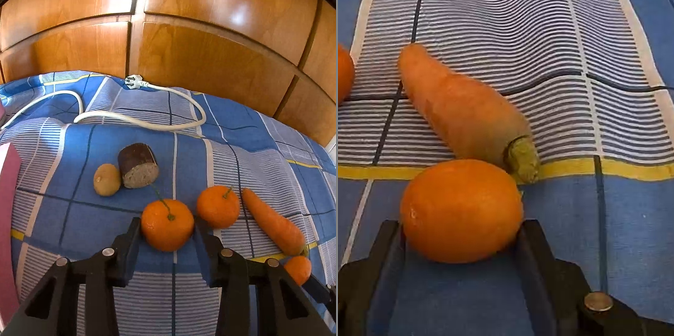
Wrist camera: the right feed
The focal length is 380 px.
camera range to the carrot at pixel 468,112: 5 inches.
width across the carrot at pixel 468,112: 1 inch.
